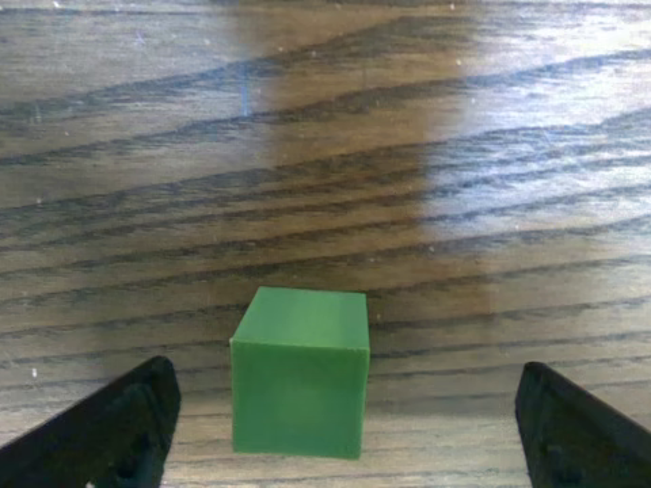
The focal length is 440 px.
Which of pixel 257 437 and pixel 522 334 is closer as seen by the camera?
pixel 257 437

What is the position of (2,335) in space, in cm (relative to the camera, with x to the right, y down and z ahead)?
(-8.2, 2.3, 11.6)

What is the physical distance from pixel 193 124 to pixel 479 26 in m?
0.064

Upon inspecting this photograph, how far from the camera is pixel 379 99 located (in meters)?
0.095

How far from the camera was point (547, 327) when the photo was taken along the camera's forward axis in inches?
4.22

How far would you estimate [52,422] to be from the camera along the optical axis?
6.9 cm

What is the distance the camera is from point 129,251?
0.107 metres

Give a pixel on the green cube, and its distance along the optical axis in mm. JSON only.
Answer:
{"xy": [300, 373], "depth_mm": 81}

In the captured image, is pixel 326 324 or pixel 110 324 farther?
pixel 110 324

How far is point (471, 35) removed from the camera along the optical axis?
9.0 cm

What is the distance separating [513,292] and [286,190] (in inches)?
2.34

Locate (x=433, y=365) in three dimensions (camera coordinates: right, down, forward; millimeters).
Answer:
(28, 31, 112)

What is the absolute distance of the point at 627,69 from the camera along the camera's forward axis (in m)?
0.090

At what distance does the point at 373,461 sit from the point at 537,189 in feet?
0.277

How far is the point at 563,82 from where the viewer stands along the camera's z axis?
0.300 ft

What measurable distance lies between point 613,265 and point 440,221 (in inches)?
1.71

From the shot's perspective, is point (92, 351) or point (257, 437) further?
point (92, 351)

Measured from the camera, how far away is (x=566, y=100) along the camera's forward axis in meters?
0.092
